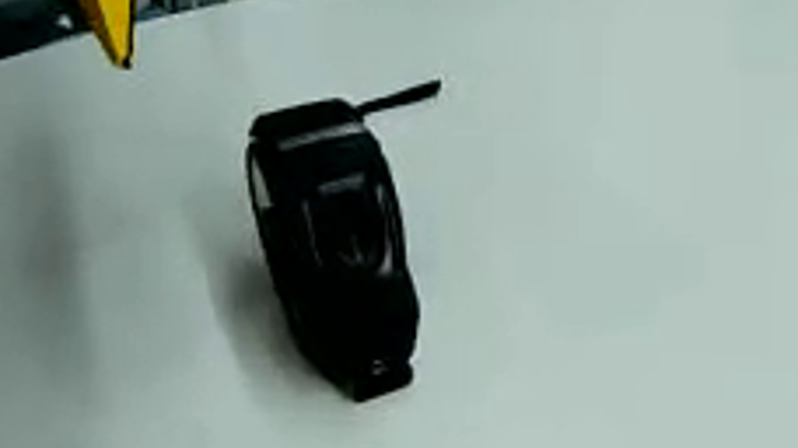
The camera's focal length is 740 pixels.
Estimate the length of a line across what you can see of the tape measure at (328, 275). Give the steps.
Physical size ~ 10.0 cm
Edges: (320, 372), (344, 104)
Size in the image = sqrt((344 - 320)**2 + (372 - 104)**2) = 269 px
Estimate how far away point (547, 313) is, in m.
0.30
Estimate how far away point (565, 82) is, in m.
0.49
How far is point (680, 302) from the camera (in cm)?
30.9
